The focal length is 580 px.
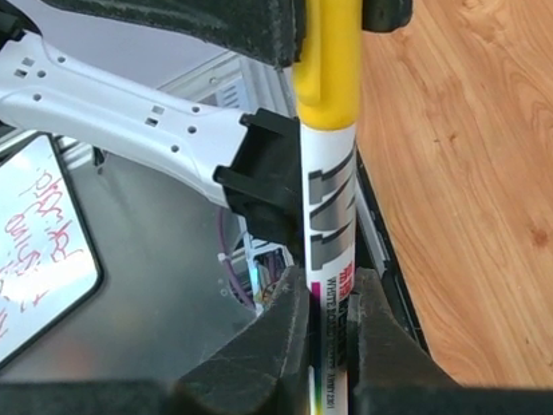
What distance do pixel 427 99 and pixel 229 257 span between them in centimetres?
24.9

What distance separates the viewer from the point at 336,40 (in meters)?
0.09

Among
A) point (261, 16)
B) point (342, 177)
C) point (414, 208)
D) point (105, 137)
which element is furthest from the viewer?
point (414, 208)

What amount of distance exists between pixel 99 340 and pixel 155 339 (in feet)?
0.23

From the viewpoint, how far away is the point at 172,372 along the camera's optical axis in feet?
1.80

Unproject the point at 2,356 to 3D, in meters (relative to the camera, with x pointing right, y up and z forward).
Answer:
(-0.291, -0.161, 0.664)

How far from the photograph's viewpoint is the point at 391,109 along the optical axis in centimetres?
57.1

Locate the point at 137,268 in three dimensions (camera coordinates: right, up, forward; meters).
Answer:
(-0.144, -0.064, 0.636)

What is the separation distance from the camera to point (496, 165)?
48.4 cm

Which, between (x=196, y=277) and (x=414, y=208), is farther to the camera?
(x=196, y=277)

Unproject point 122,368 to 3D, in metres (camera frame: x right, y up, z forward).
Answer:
(-0.145, -0.155, 0.580)

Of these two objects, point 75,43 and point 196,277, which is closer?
point 196,277

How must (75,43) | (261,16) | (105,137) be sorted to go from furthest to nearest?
(75,43) > (105,137) > (261,16)

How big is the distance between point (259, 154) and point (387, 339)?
0.33 meters

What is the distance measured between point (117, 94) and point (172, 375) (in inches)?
10.25

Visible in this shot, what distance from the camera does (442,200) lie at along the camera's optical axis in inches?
19.47

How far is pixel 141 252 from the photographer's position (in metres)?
0.64

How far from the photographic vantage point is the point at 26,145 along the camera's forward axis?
0.86 m

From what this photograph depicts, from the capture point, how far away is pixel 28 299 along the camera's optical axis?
2.254 ft

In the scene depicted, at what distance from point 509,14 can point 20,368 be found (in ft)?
2.06

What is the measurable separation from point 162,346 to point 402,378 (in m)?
0.52

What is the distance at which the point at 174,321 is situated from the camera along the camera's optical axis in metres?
0.58

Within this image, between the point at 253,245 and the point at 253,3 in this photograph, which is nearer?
the point at 253,3
